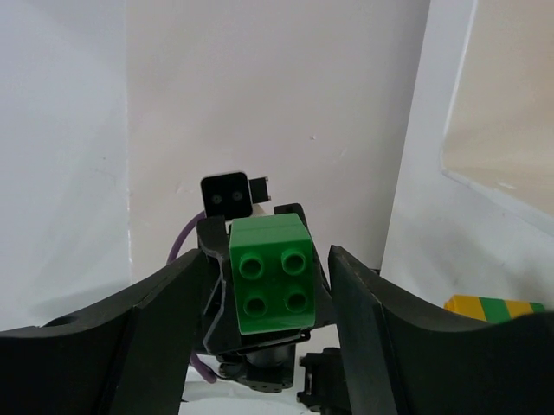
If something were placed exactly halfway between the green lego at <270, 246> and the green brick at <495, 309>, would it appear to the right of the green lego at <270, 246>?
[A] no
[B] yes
B
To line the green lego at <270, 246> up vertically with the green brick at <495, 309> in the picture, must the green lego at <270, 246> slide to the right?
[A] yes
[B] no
A
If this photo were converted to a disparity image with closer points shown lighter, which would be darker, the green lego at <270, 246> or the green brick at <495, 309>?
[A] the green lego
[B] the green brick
B
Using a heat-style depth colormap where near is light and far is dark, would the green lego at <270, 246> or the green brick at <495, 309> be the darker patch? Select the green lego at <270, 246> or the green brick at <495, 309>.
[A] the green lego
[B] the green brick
B
